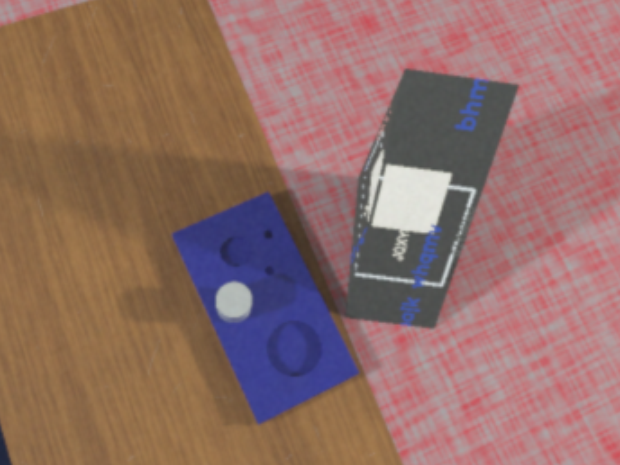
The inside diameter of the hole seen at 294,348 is 3.4 centimetres.
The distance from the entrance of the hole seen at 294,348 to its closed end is 0.5 centimetres.
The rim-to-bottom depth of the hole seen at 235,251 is 0.3 centimetres.
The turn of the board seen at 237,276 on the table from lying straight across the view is 64 deg.
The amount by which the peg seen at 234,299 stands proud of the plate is 1.9 centimetres.
